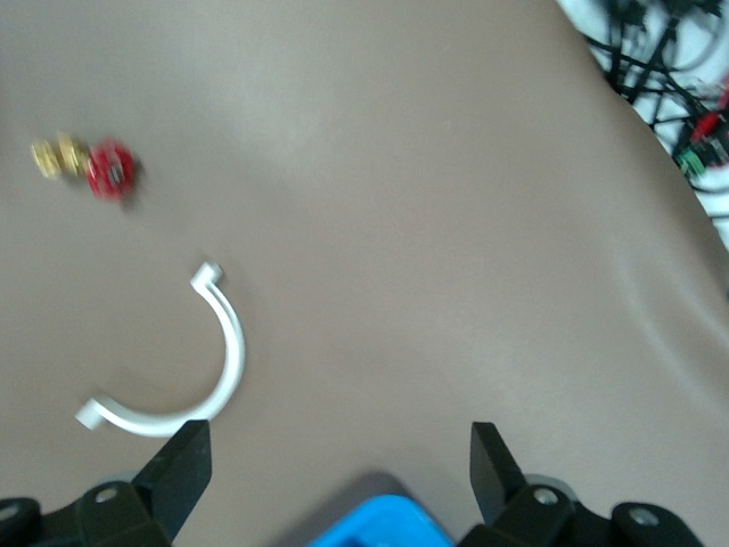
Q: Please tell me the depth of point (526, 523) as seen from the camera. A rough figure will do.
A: 9 centimeters.
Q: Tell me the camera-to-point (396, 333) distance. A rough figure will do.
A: 45 centimeters.
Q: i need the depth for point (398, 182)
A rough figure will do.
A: 44 centimeters.
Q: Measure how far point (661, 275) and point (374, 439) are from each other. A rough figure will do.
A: 34 centimeters.
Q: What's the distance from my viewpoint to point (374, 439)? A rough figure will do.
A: 46 centimeters.
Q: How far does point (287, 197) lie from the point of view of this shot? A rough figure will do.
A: 43 centimeters.
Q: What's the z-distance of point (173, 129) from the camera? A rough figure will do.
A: 42 centimeters.
